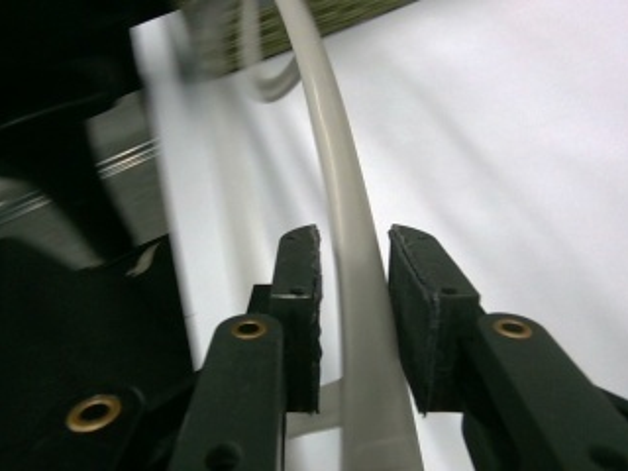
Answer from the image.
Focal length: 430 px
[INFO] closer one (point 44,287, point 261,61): point 44,287
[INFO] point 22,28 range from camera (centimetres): 35.4
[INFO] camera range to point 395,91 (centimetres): 33.8
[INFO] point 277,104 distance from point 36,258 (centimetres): 24.7
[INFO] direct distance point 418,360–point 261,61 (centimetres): 37.7
